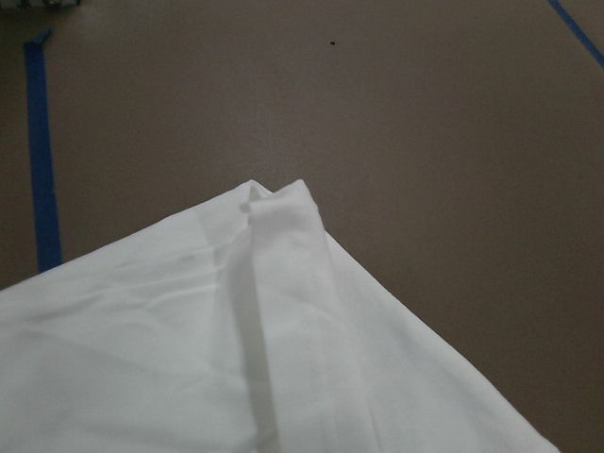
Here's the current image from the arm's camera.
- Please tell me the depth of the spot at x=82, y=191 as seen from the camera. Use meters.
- ~0.219 m
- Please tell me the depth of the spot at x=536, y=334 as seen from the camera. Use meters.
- ~0.221 m
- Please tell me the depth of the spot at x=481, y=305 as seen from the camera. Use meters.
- ~0.224 m
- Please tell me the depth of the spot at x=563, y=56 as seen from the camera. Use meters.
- ~0.340 m
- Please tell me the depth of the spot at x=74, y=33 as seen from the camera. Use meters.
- ~0.270 m
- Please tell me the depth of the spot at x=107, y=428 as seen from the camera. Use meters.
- ~0.171 m
